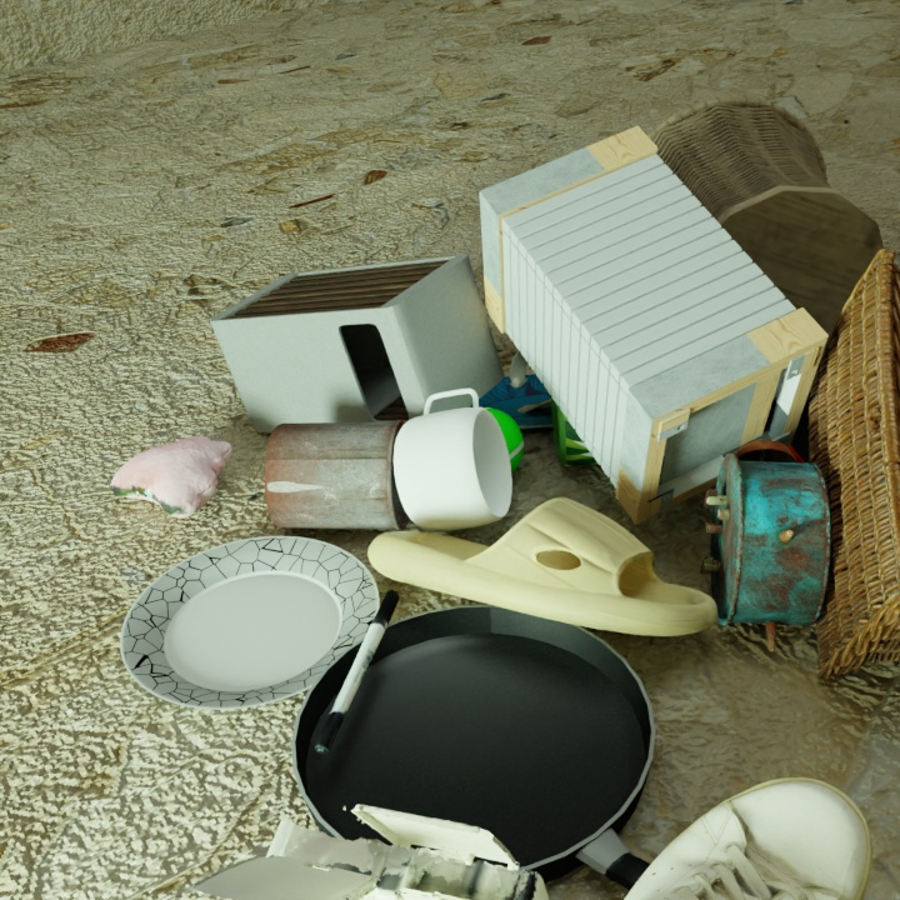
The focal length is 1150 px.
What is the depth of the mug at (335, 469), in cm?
95.1
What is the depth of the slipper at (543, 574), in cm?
81.4
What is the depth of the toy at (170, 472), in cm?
99.5
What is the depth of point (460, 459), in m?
0.873
